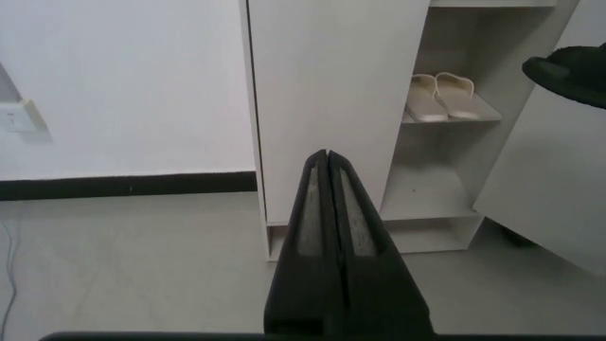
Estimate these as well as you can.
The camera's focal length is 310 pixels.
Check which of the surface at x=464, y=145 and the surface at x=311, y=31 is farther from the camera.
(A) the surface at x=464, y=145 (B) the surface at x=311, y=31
(A)
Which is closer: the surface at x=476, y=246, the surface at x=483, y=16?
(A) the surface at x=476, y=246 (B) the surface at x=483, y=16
(B)
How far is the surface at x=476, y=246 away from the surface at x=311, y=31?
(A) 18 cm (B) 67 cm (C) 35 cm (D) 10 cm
(B)
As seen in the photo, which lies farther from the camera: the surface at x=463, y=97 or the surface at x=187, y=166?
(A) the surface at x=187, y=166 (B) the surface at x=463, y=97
(A)
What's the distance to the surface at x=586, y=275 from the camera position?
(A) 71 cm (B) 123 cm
(A)
